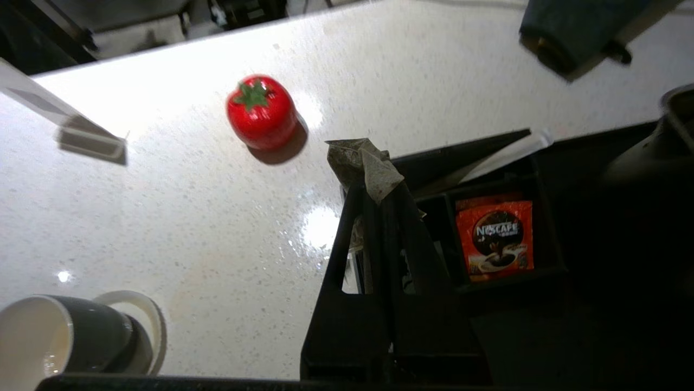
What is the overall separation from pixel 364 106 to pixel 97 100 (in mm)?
361

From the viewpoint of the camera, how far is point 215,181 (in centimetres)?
40.3

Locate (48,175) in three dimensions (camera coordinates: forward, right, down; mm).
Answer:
(438, -379, -31)

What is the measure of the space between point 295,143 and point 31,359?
319 mm

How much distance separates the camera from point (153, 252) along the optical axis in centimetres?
38.8

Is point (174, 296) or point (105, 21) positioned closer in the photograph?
point (174, 296)

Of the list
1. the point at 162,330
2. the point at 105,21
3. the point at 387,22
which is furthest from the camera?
the point at 105,21

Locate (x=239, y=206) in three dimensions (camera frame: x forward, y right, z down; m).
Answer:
(0.389, -0.119, 0.007)

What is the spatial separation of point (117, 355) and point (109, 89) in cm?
34.3

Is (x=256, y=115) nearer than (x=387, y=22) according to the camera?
Yes

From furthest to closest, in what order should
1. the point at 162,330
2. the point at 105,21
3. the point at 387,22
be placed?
the point at 105,21
the point at 387,22
the point at 162,330

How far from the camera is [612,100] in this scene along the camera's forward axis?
14.87 inches

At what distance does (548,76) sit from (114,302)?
549mm

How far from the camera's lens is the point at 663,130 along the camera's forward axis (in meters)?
0.20

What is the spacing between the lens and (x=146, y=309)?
1.208 ft

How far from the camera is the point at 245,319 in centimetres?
34.6

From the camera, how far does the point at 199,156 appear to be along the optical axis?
0.42 metres

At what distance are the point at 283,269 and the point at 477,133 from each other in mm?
260

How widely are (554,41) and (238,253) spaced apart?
41.4 cm

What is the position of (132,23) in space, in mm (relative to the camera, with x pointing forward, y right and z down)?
(1425, -886, -735)

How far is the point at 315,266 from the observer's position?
13.90 inches

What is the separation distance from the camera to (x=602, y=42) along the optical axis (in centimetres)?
37.4
